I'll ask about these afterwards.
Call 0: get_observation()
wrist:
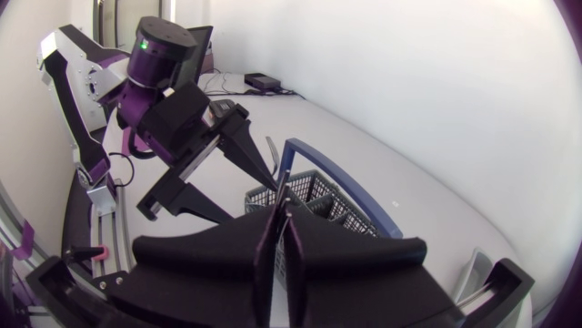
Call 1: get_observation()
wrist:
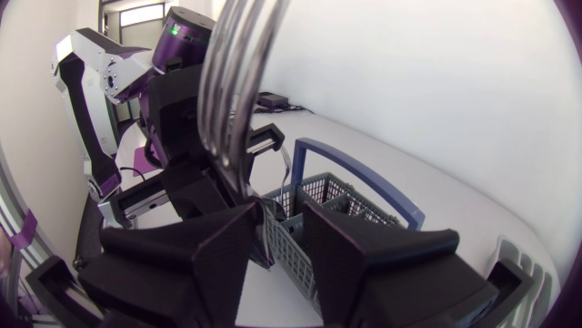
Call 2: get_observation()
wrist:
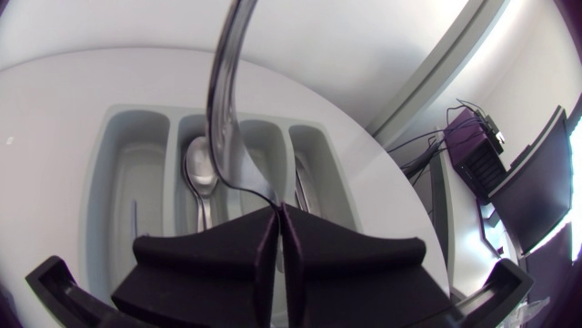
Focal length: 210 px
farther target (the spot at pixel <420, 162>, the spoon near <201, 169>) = spot at pixel <420, 162>
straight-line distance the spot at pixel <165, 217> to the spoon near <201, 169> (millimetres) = 82
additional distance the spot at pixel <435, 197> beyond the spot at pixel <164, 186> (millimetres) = 454
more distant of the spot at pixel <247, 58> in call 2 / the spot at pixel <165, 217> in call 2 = spot at pixel <247, 58> in call 2
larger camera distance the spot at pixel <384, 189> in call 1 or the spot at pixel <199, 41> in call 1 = spot at pixel <384, 189> in call 1
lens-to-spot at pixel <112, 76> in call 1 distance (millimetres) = 161
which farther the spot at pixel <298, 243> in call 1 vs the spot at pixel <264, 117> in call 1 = spot at pixel <264, 117> in call 1
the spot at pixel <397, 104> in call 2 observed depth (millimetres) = 399
